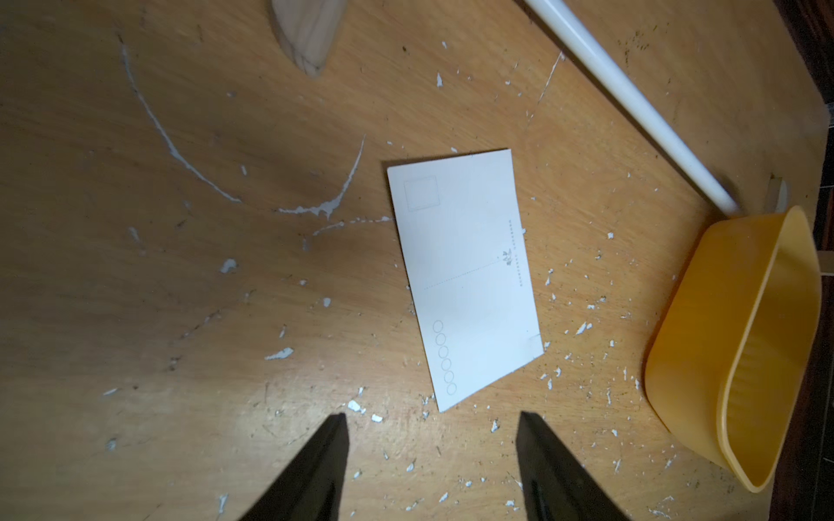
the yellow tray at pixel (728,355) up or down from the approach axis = down
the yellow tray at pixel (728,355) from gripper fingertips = 0.28 m
